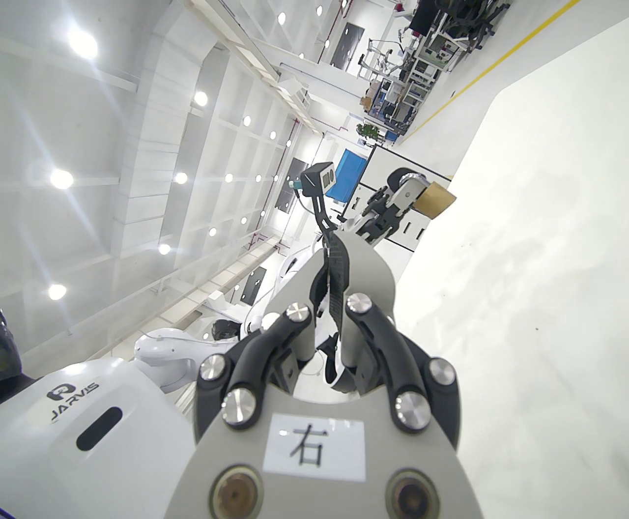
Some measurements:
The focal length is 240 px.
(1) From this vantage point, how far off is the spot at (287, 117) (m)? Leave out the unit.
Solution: 6.021
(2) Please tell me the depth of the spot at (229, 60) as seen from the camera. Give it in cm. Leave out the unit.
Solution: 359.6
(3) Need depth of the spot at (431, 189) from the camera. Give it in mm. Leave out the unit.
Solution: 276
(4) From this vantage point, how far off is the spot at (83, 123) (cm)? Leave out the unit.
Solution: 219.5
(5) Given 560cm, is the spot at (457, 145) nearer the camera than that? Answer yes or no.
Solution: Yes.
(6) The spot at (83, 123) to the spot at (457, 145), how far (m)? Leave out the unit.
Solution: 4.123
